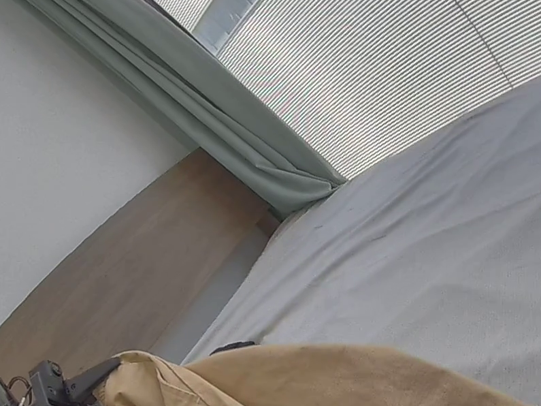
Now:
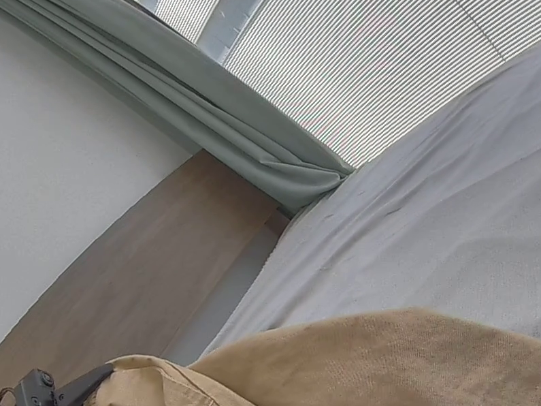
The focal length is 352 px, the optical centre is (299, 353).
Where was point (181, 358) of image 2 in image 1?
[173, 354]
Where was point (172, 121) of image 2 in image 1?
[173, 118]
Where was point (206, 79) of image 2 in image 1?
[208, 78]
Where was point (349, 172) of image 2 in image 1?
[340, 183]
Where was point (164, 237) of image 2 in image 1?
[159, 232]
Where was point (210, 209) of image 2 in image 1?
[204, 207]
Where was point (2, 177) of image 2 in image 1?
[3, 162]
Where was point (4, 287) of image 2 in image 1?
[2, 274]
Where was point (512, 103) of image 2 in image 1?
[497, 146]
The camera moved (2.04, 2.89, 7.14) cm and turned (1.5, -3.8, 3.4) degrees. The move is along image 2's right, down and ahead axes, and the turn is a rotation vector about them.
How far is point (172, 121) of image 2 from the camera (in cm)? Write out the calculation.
Same point in image 1: (173, 118)
Lens distortion: too large to triangulate
Depth by eye: about 111.9 cm
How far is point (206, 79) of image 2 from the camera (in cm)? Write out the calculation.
Same point in image 1: (208, 78)
Lens distortion: too large to triangulate
Depth by eye: about 100.3 cm
